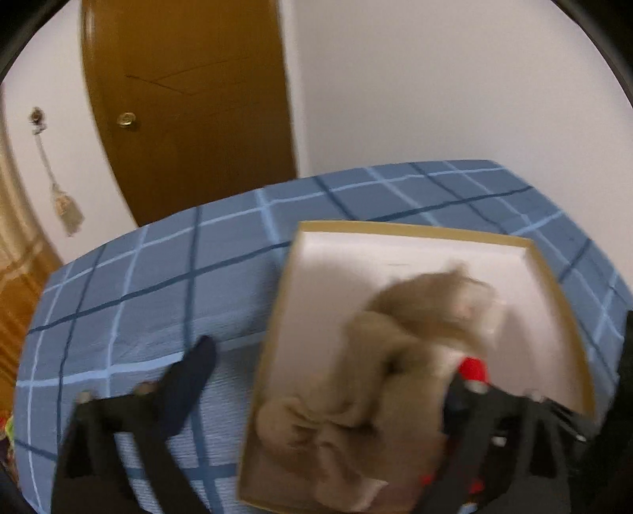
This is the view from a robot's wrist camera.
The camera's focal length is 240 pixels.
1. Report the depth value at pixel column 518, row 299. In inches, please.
7.1 in.
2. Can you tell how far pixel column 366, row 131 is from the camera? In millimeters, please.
865 mm.
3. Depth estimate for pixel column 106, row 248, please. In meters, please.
0.310 m.
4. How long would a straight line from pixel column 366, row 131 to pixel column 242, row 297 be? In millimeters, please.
932 mm.
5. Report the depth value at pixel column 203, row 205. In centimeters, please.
35.8 cm.
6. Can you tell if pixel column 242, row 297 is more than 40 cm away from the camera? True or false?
False.
